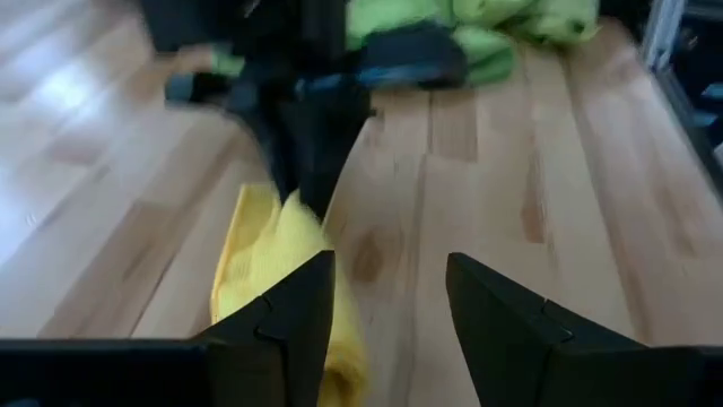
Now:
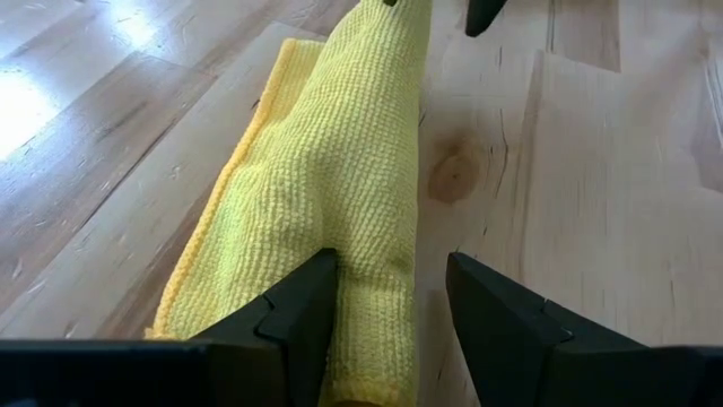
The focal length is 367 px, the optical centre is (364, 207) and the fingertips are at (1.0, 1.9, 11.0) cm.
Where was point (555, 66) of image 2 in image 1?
[434, 164]
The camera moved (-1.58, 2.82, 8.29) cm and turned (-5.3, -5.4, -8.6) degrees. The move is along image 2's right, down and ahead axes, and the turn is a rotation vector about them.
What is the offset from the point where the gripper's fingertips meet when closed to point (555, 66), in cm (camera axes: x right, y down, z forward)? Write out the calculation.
In image 1: (434, 164)
Lens distortion: small
Without the rotation = (434, 164) rotated by (5.3, 5.4, 8.6) degrees = (480, 142)
Shift in y = 142 - 66 = 76 px
Pixels from centre = 142 - 207 = -65 px
Depth = (focal length * move down - pixels from centre * move ahead) / shift = (367 * 2.82 - (-65) * 8.29) / 76 = (1034.94 - (-538.85)) / 76 = 1573.79 / 76 = 20.7 cm
Right of the camera = (x - centre x) * depth / focal length = (555 - 364) * 20.7 / 367 = 10.8 cm
Down from the camera = (y - centre y) * depth / focal length = (66 - 207) * 20.7 / 367 = -8.0 cm
Offset = (right, down, depth) - fingertips = (10.8, -8.0, 20.7) - (1.0, 1.9, 11.0) = (9.8, -9.9, 9.7) cm
Between the fingers? no
